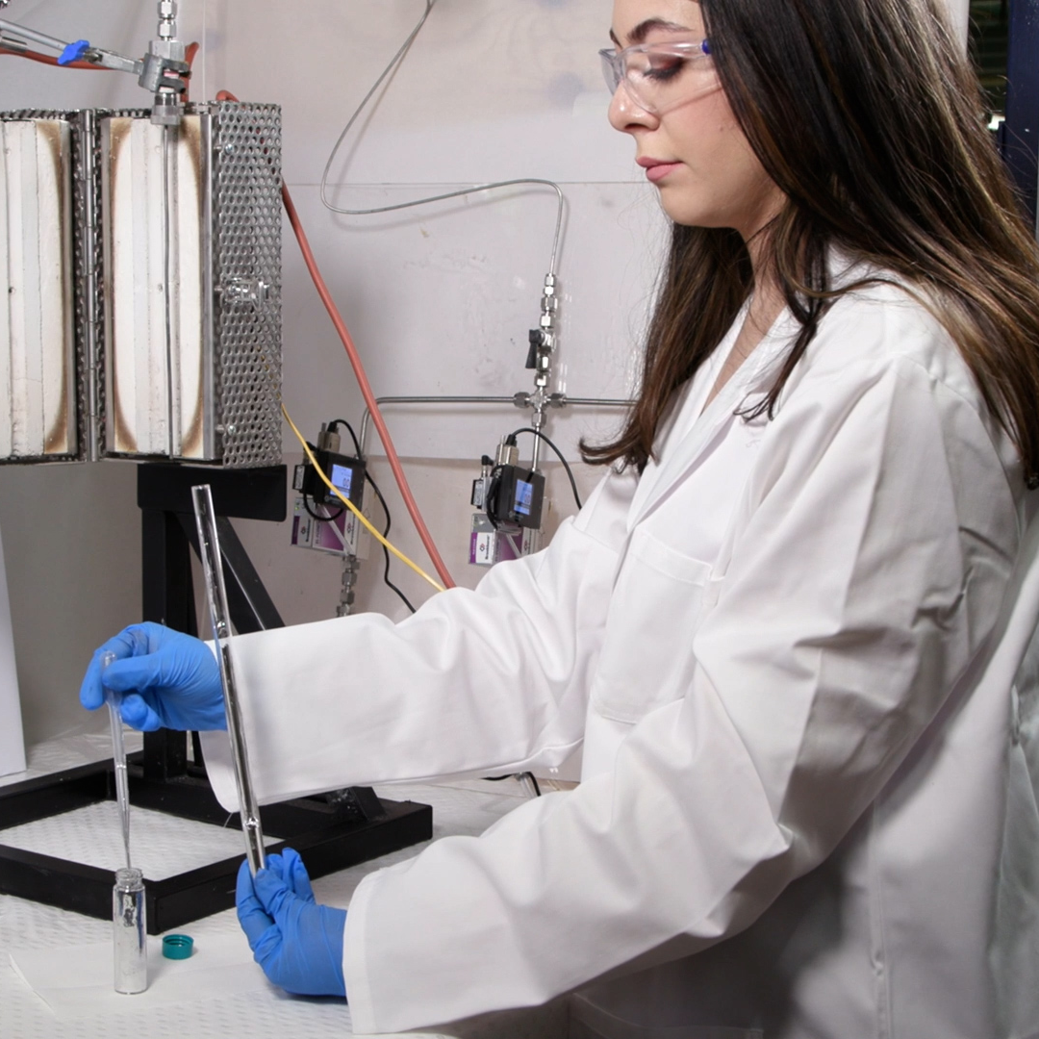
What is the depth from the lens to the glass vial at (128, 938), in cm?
104.8
